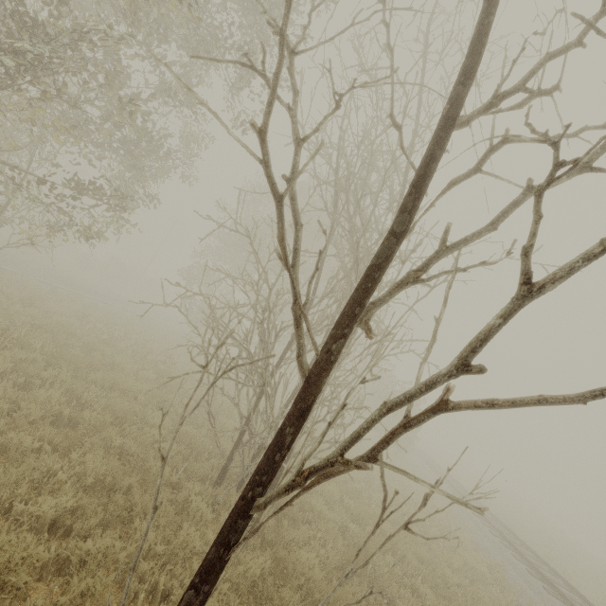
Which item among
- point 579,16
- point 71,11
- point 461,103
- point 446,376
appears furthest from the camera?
point 71,11

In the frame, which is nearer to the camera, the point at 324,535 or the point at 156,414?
the point at 324,535

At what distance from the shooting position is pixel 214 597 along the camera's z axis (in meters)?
3.66

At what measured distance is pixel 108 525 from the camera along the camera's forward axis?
459cm

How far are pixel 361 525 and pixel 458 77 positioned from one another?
402 inches

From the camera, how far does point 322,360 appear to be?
1993mm

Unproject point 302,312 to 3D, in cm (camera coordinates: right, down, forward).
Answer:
(0, 7, 208)

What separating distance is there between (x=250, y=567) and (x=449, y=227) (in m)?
5.68

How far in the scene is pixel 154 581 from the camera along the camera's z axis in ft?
12.8

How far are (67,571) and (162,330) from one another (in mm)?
20960

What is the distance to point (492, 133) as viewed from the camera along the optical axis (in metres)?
2.54

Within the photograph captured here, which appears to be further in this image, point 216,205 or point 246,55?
point 216,205

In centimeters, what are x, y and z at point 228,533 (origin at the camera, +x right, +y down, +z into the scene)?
(-46, 142, 187)

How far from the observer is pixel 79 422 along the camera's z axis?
6.46 metres

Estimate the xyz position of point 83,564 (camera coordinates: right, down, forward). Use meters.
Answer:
(-2.70, 3.23, 3.73)

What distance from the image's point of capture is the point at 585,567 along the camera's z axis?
18.9m

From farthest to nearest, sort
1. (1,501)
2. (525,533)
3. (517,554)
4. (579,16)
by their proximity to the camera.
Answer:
(525,533) > (517,554) > (1,501) > (579,16)

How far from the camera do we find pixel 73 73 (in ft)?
20.0

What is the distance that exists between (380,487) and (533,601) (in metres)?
5.06

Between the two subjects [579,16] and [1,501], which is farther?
[1,501]

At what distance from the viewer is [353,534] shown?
7.71 metres

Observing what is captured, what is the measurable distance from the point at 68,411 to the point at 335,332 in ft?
22.3
